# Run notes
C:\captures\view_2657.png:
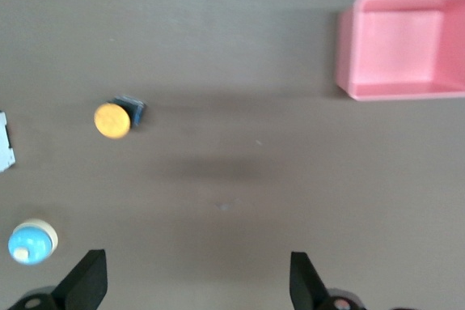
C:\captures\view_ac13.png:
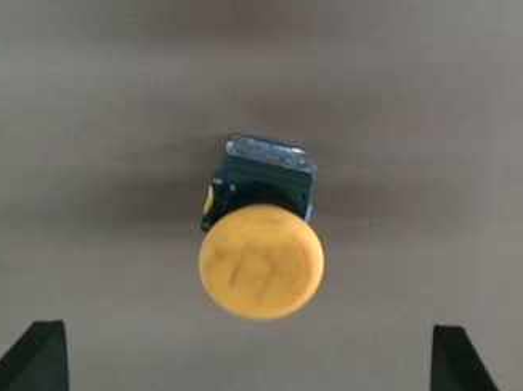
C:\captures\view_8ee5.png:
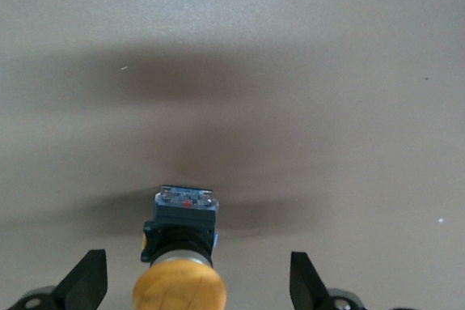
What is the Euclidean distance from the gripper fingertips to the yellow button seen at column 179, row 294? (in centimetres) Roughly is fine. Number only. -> 4
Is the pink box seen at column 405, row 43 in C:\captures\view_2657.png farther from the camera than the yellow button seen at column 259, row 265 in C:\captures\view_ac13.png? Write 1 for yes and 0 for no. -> 1
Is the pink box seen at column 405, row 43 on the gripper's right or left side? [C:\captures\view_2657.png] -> right
